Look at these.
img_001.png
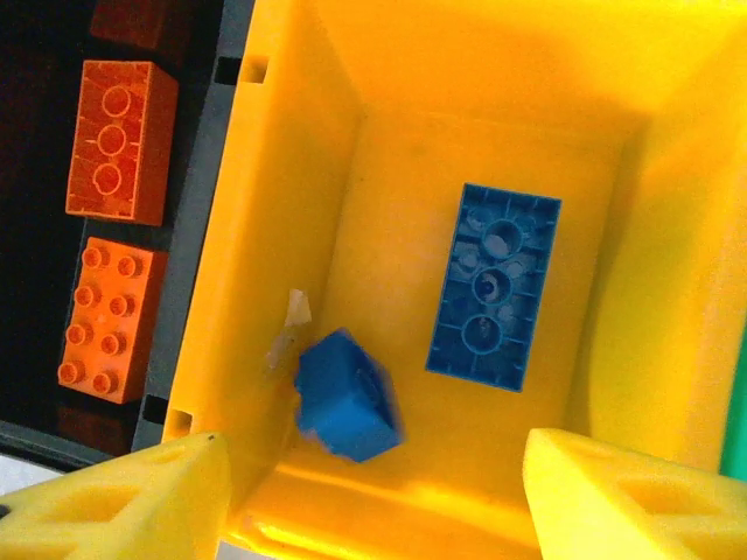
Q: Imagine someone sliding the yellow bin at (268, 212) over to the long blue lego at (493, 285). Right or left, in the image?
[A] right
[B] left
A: A
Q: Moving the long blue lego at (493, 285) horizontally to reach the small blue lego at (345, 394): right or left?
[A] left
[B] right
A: A
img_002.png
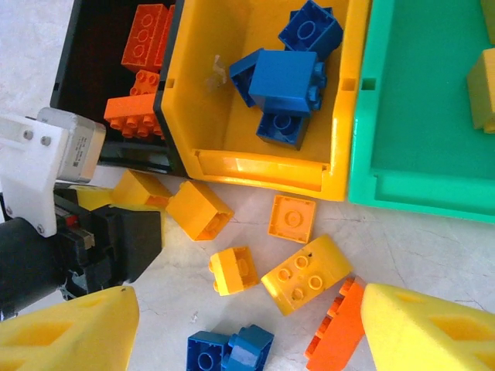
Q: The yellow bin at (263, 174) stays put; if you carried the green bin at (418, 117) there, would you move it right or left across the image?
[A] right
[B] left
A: B
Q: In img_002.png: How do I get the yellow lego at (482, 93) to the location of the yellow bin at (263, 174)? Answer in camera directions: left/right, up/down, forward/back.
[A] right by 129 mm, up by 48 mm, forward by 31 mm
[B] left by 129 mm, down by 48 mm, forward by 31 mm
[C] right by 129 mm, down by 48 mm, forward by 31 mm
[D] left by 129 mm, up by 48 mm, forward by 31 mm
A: B
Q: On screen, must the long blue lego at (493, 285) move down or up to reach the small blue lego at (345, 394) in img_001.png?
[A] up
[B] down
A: B
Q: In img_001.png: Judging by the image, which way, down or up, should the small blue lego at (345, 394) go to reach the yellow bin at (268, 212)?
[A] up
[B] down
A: A
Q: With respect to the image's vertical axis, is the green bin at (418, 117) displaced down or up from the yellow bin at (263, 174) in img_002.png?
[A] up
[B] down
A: A
